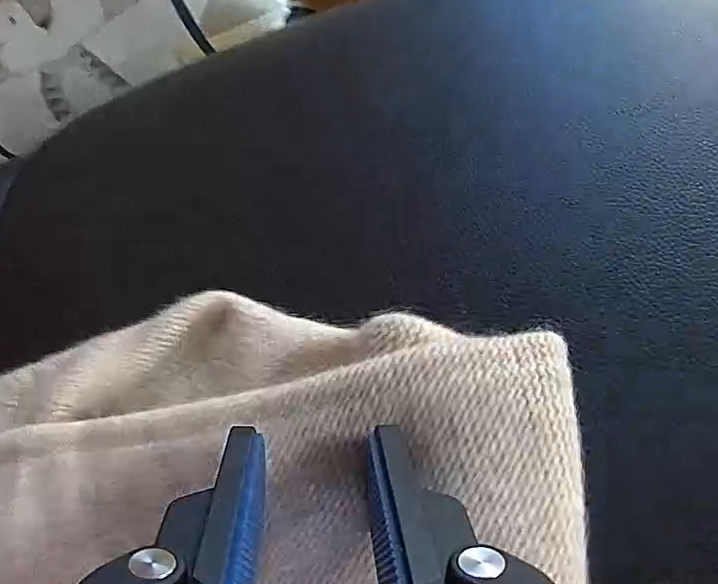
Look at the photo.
**The point at x=519, y=357 and the point at x=344, y=242: distance?
Options: 4 cm | 6 cm | 13 cm | 9 cm**
9 cm

**what is distance between the point at x=41, y=563 and the point at x=269, y=470
Options: 12 cm | 7 cm | 4 cm | 2 cm**
7 cm

**how far away is the point at x=546, y=397 from the point at x=161, y=69
Options: 40 cm | 66 cm**
66 cm

